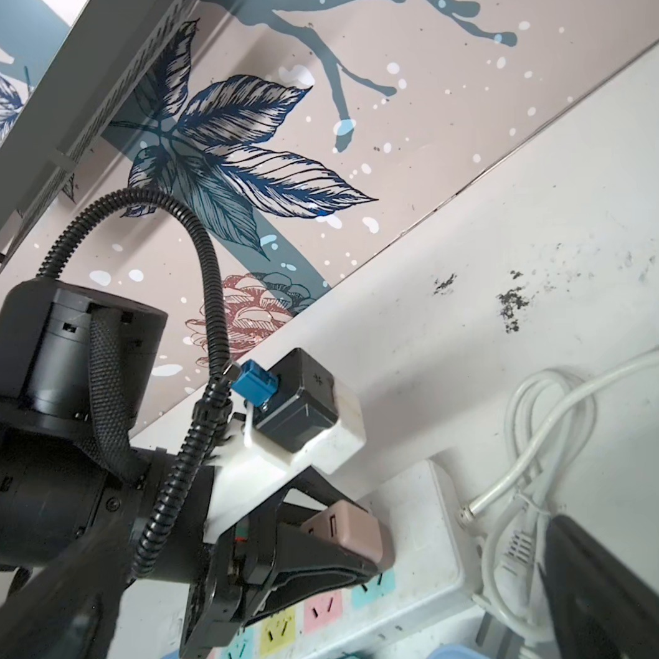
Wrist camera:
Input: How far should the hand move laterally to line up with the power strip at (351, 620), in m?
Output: right by 0.012 meters
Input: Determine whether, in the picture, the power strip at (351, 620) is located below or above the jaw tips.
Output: below
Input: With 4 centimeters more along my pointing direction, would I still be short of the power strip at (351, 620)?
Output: yep
